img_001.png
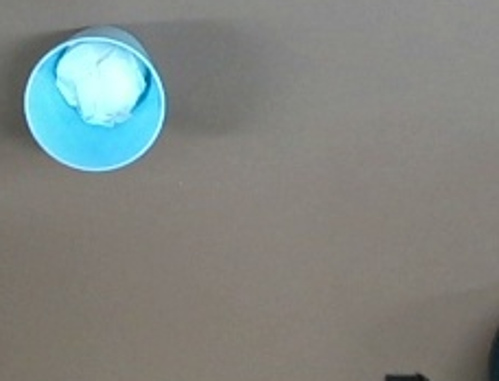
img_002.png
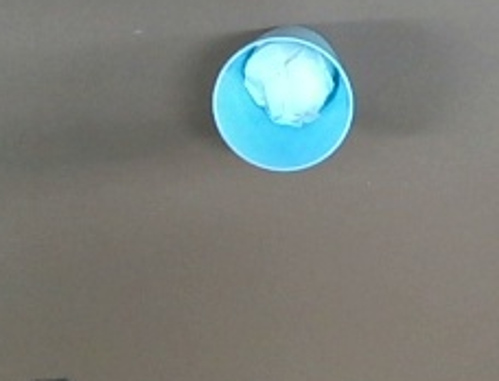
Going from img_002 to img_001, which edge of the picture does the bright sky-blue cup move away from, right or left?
right

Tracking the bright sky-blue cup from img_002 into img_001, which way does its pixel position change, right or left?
left

